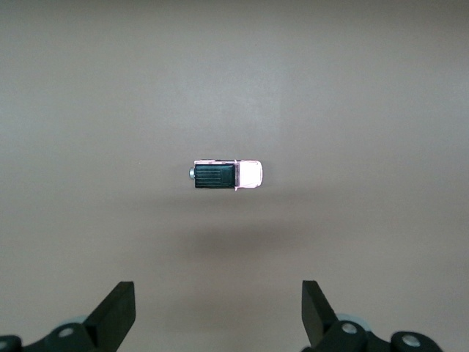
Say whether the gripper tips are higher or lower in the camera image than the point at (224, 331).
higher
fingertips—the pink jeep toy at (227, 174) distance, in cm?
34.1 centimetres
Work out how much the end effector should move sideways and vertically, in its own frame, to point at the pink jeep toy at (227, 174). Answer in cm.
left 0.6 centimetres, up 4.1 centimetres
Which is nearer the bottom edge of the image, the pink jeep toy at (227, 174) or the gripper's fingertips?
the gripper's fingertips
